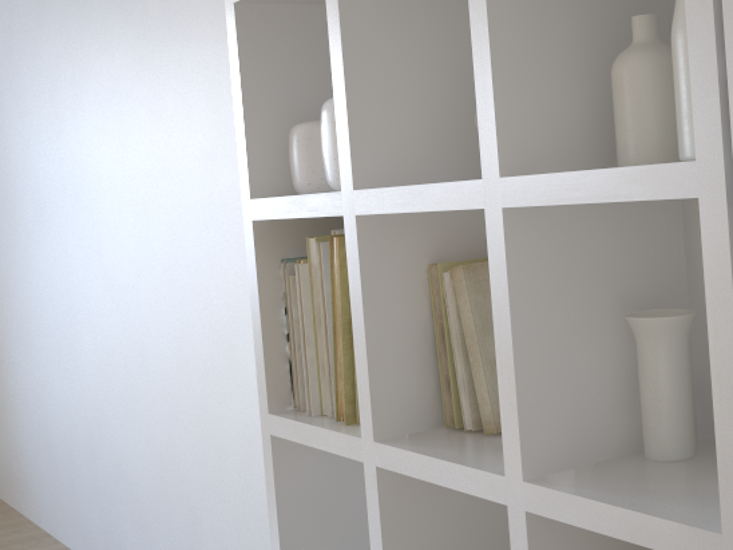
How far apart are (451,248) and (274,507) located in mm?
653

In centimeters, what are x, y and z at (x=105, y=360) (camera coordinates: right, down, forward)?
(-93, 30, 431)

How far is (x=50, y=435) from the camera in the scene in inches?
199

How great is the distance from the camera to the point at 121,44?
383cm

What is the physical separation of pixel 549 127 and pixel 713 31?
16.2 inches

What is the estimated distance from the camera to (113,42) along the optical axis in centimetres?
390

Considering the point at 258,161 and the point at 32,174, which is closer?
the point at 258,161

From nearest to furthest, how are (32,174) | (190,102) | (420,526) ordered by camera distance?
(420,526), (190,102), (32,174)

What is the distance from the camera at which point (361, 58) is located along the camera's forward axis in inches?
75.2

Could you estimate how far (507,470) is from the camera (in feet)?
5.31

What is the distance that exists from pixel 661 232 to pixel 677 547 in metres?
0.53

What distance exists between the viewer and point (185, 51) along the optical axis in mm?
3378

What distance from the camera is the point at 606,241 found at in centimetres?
166

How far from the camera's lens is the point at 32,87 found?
4.77 m

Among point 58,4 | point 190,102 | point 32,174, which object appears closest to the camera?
point 190,102

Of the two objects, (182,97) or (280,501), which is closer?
(280,501)

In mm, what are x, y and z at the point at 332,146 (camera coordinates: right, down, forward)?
(-58, -221, 2044)

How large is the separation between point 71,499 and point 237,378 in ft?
6.16

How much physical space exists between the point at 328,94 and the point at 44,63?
2578 mm

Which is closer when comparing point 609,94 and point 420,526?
point 609,94

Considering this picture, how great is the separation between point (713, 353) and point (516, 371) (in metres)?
0.37

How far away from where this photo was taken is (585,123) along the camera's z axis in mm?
1634

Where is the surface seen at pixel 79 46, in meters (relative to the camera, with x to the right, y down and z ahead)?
(-1.00, -0.80, 4.20)
